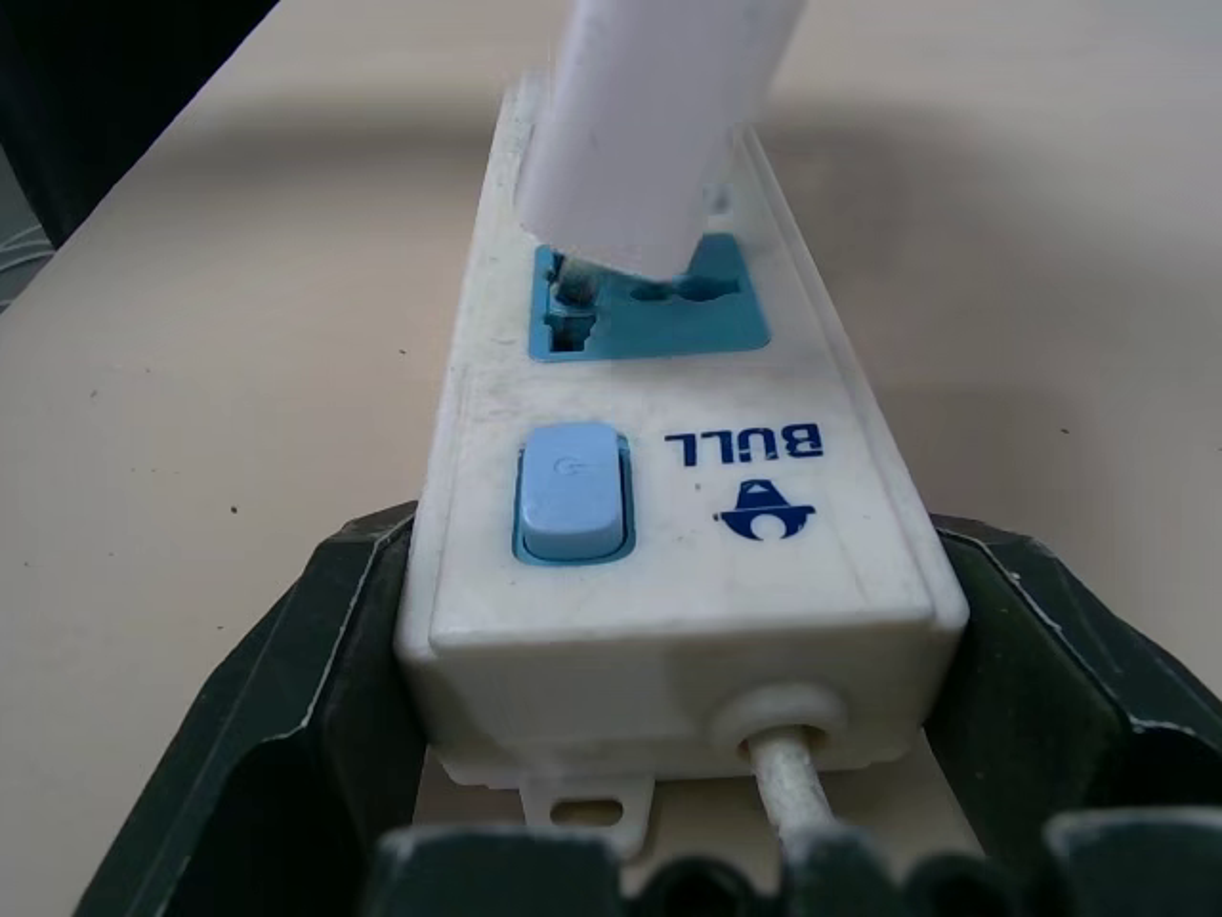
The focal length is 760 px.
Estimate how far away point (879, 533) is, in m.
0.07
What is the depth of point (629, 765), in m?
0.08
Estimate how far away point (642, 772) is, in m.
0.08
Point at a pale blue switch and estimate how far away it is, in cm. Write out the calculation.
Location: (571, 493)
Opposite edges: (518, 492), (623, 492)
Span in the image = 623 - 518 = 105 px
True span ≈ 1.1 cm
Distance = focal length · true span / span in the image = 760 · 1.1 / 105 = 8.0 cm
